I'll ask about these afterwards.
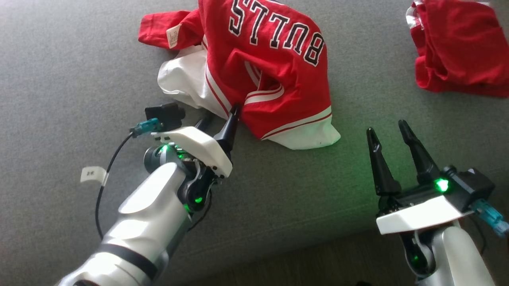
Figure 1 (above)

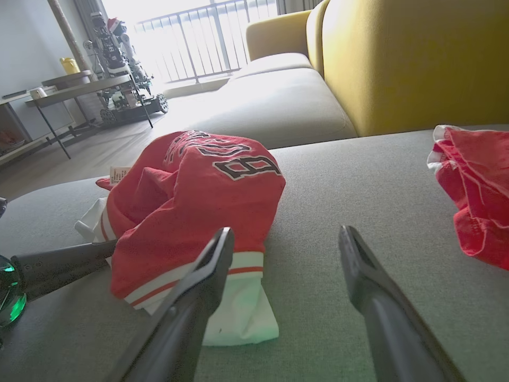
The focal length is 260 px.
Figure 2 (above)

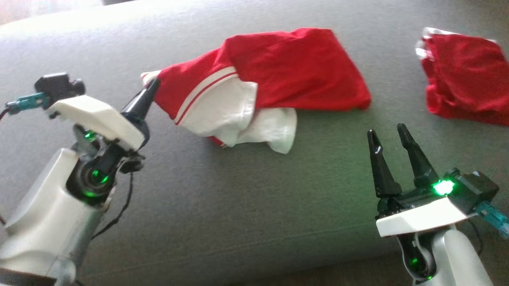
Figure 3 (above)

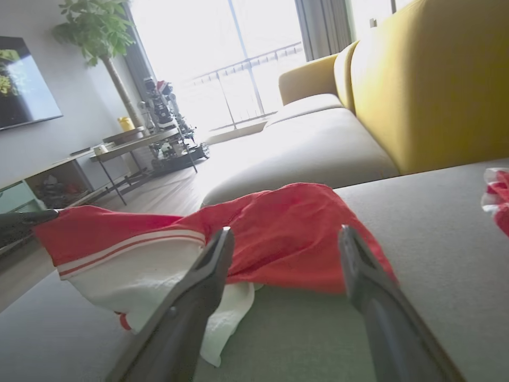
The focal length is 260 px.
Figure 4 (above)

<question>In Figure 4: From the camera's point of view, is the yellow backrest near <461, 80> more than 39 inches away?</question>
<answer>Nope.</answer>
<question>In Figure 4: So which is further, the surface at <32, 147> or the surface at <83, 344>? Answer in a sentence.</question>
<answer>Between the surface at <32, 147> and the surface at <83, 344>, the object deeper in the scene is the surface at <32, 147>.</answer>
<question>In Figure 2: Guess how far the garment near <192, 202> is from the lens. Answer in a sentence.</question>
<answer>The camera is separated from the garment near <192, 202> by 7.5 inches.</answer>
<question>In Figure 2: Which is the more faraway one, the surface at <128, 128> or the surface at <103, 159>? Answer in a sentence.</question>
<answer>Checking the surface at <128, 128> against the surface at <103, 159>, the farther from the camera turns out to be the surface at <128, 128>.</answer>
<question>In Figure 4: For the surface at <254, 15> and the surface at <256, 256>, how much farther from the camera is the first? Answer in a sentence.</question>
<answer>Seen from the camera, the surface at <254, 15> lies further off than the surface at <256, 256> by about 131.4 inches.</answer>
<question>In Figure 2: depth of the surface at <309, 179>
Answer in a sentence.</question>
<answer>In camera coordinates, the surface at <309, 179> has a depth of 12.9 inches.</answer>
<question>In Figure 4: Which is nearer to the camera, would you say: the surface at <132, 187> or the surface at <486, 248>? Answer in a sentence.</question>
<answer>In the depth comparison of the surface at <132, 187> and the surface at <486, 248>, the closer one is the surface at <486, 248>.</answer>
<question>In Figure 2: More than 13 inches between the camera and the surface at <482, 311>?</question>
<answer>Nope.</answer>
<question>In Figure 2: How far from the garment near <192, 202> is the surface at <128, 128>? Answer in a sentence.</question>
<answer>The estimated distance from the garment near <192, 202> to the surface at <128, 128> is 113.4 inches.</answer>
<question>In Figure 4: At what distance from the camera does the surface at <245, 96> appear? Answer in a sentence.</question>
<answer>The distance from the camera to the surface at <245, 96> is 158.6 inches.</answer>
